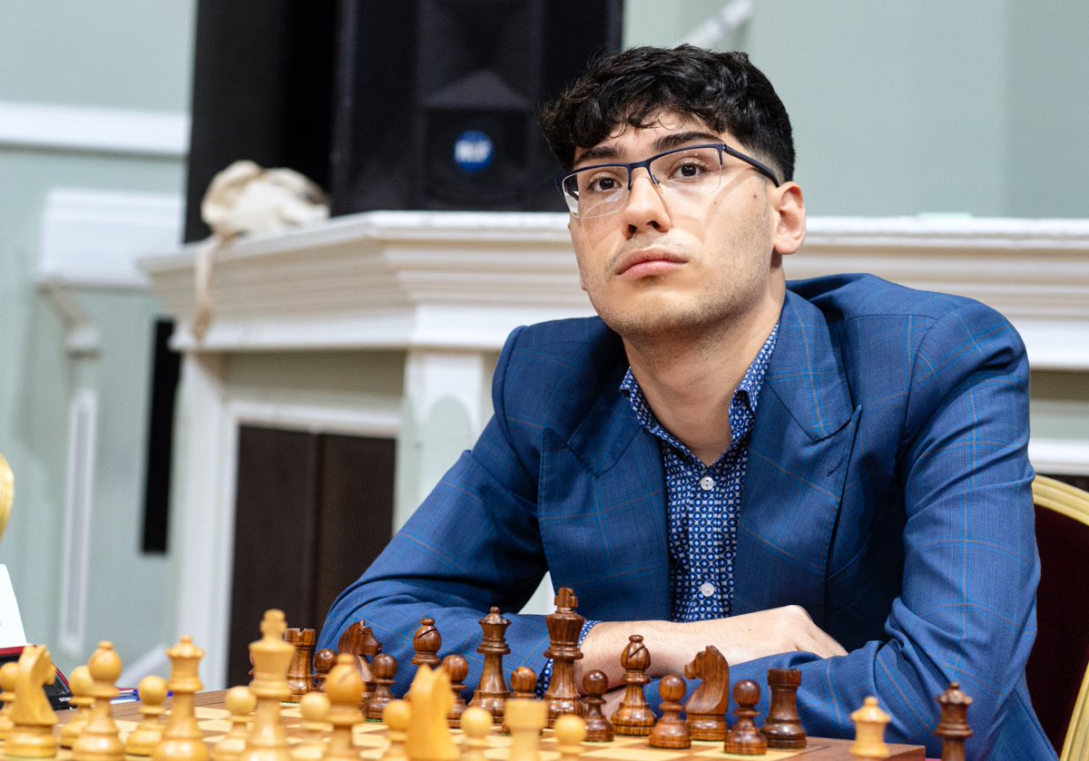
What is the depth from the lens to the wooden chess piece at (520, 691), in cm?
206.4
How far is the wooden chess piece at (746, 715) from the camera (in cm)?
193.2
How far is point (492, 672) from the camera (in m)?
2.096
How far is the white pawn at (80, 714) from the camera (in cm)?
192.8
